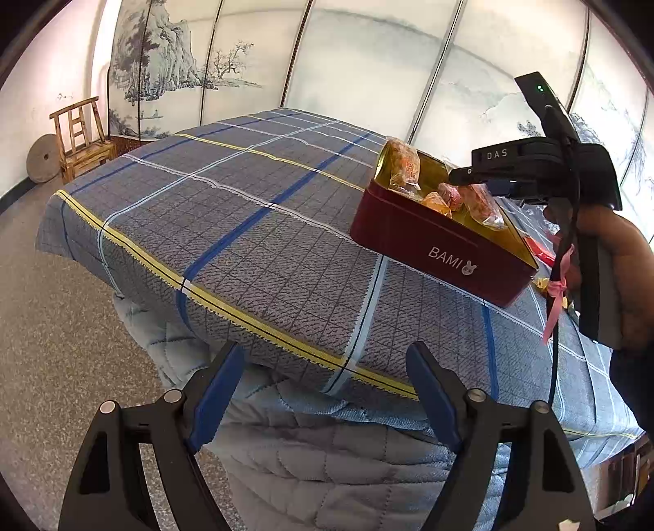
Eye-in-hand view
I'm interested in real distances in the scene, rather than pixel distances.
How far is the point at (198, 276) to the point at (333, 159)? Roughly is fine.
0.28 metres.
camera to the point at (245, 377) longer than camera to the point at (198, 276)? True or false?
True.
Measure the straight-line distance from the point at (279, 118) to the point at (493, 378). Roughly is fine.
0.62 metres.
